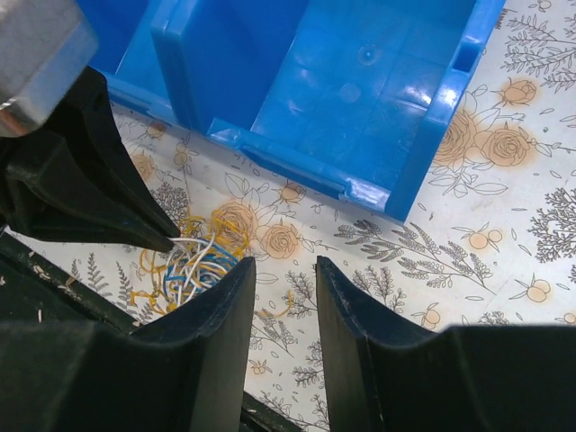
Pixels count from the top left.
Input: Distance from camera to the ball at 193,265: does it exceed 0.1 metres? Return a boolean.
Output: True
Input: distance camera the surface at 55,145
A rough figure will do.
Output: 0.13 metres.
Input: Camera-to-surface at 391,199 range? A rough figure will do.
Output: 0.20 metres.
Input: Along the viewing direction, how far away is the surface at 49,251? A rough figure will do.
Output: 0.33 metres.
